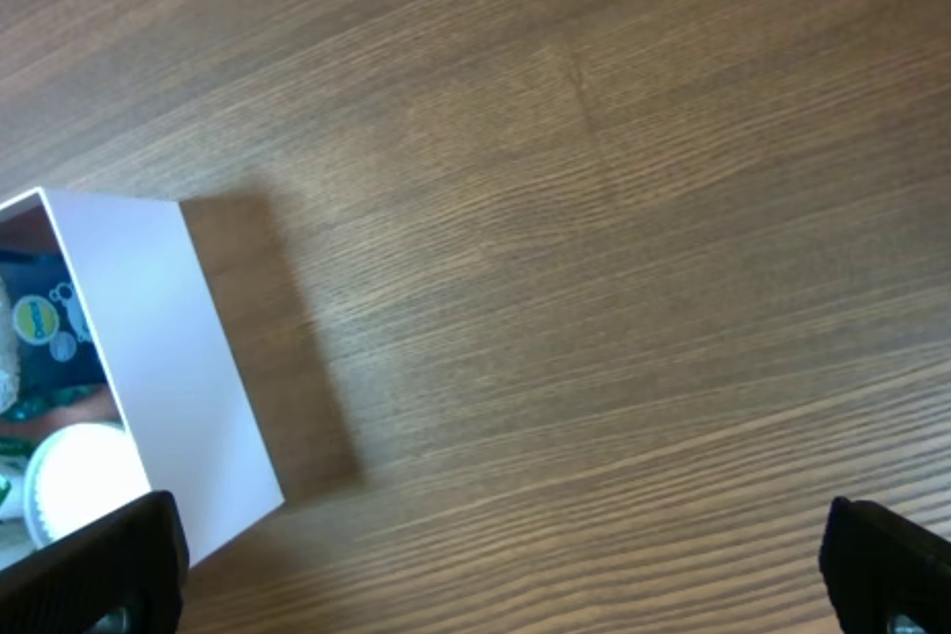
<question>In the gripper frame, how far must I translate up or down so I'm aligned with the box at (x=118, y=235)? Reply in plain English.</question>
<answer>In the gripper's own frame, the vertical correction needed to align with the box at (x=118, y=235) is 4.7 cm down.</answer>
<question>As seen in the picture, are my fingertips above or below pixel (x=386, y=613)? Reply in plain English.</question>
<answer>In the picture, the fingertips are above pixel (x=386, y=613).</answer>
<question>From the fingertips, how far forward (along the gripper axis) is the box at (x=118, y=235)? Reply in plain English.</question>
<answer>The axial distance from the jaws to the box at (x=118, y=235) is 24.3 cm.</answer>
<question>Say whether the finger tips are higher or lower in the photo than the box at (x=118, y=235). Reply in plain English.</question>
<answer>The finger tips are lower in the photo.</answer>
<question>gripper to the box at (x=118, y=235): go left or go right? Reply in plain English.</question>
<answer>Measured against the claw, the box at (x=118, y=235) lies left.</answer>
